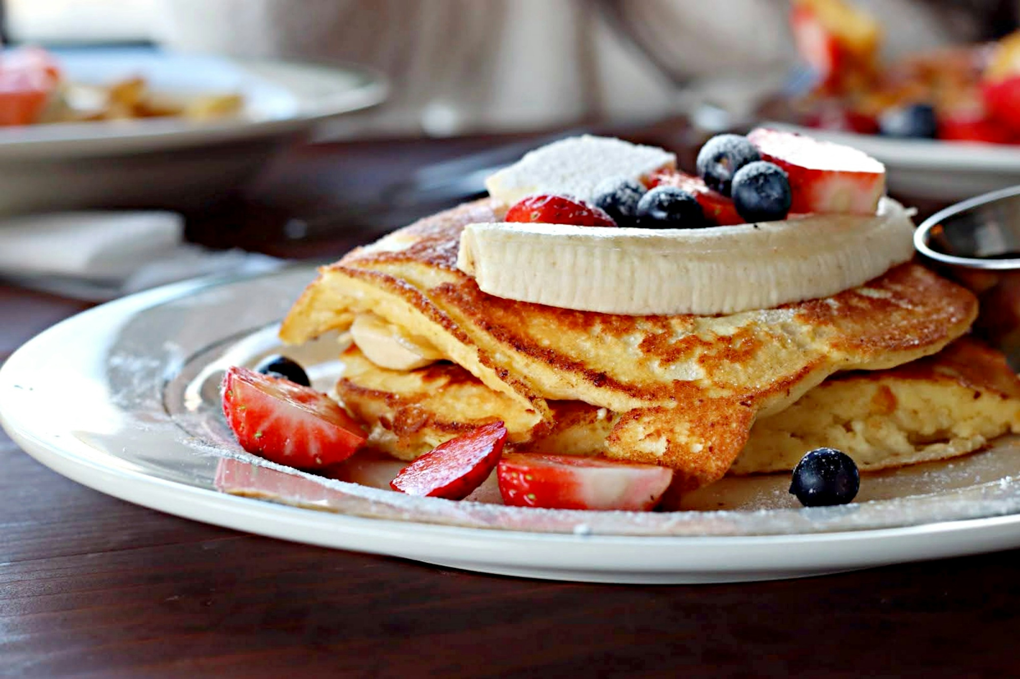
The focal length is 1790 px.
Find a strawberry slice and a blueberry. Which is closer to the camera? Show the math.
Strawberry slice: at (579, 481), depth ≈ 34.4 cm
Blueberry: at (669, 209), depth ≈ 39.1 cm
Comparison: 34.4 < 39.1
Closer: strawberry slice
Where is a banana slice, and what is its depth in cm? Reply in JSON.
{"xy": [687, 262], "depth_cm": 37.7}
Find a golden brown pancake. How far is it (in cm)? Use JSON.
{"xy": [632, 358], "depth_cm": 37.1}
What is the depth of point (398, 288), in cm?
39.3
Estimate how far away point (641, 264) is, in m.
0.375
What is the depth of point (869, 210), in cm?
41.5
